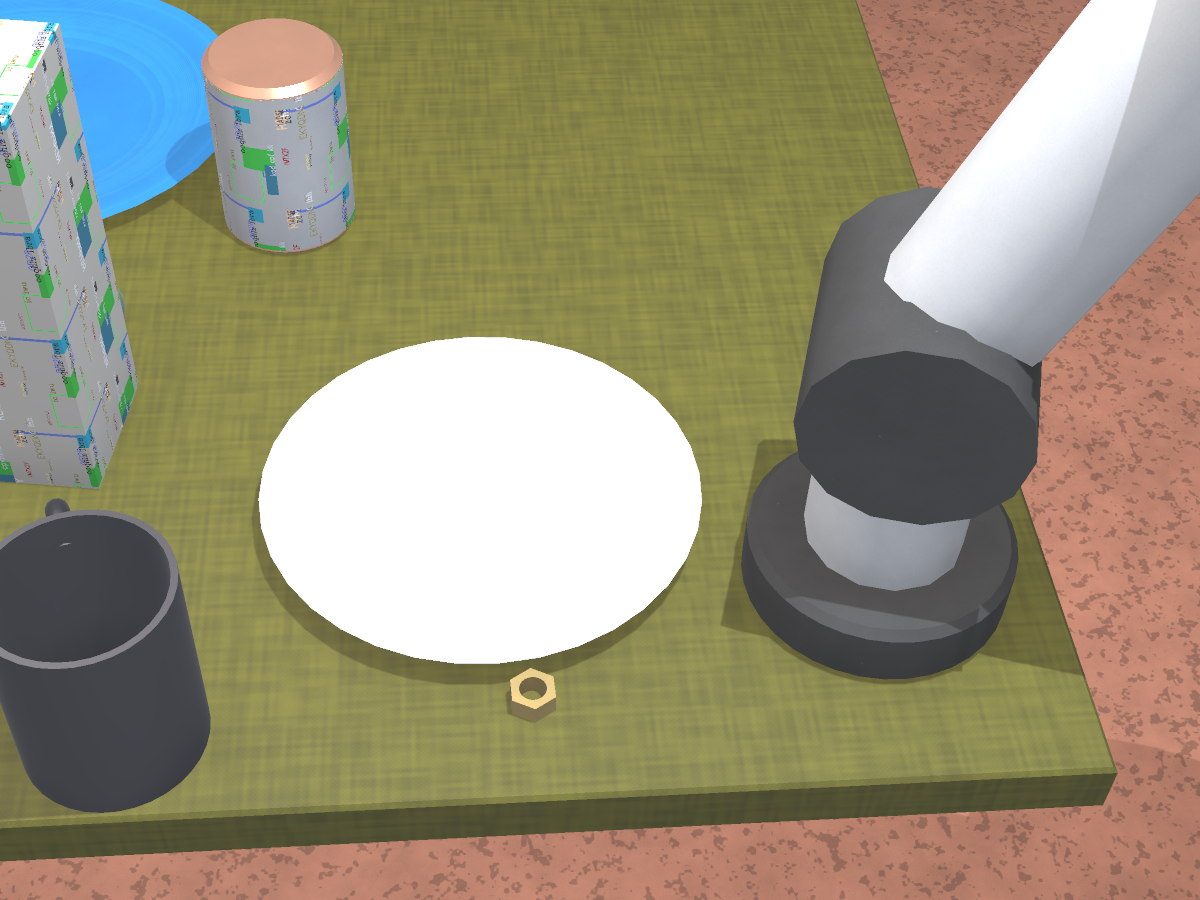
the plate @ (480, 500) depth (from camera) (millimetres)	833
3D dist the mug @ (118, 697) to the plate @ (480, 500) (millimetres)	226
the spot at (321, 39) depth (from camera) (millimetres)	916
